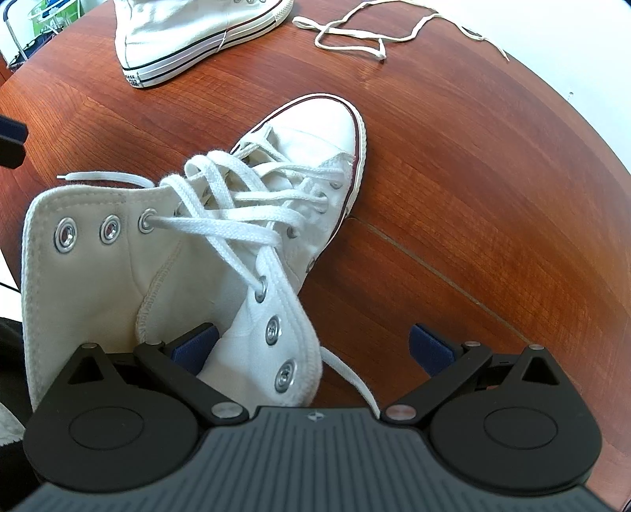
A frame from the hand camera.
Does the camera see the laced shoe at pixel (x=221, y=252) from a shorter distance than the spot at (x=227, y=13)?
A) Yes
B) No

A)

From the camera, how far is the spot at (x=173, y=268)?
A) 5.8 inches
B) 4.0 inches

B)

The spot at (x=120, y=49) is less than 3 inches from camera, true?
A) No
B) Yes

A)

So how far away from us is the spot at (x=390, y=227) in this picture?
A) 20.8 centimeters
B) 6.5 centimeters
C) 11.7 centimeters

A)

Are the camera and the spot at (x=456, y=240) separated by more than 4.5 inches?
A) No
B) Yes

B)

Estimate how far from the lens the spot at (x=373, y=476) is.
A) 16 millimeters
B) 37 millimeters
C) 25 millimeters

B)

